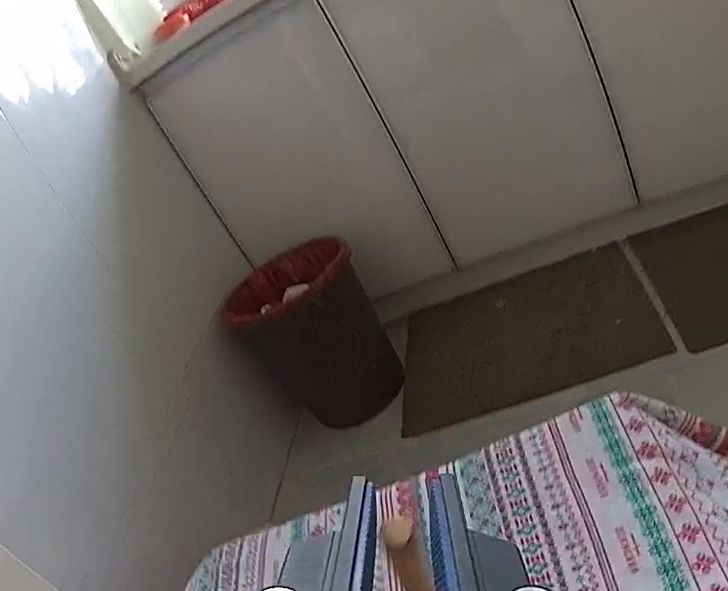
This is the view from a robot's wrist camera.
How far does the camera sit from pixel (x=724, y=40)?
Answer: 81.2 cm
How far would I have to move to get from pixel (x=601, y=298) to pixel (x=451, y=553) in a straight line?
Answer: 101.2 cm
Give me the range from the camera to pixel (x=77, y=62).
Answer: 87.5 cm
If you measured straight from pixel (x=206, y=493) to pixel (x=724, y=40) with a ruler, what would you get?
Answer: 122.3 cm
